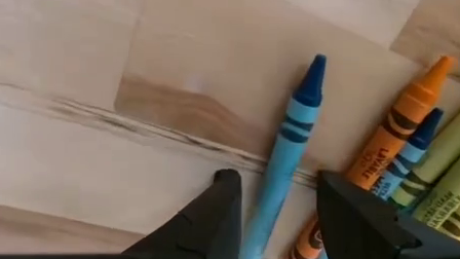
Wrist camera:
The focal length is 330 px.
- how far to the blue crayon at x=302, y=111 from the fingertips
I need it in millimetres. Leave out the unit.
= 30
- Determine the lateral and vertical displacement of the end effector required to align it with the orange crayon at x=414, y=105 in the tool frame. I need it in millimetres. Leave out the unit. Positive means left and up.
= (-36, 28)
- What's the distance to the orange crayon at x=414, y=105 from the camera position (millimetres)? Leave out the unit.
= 94
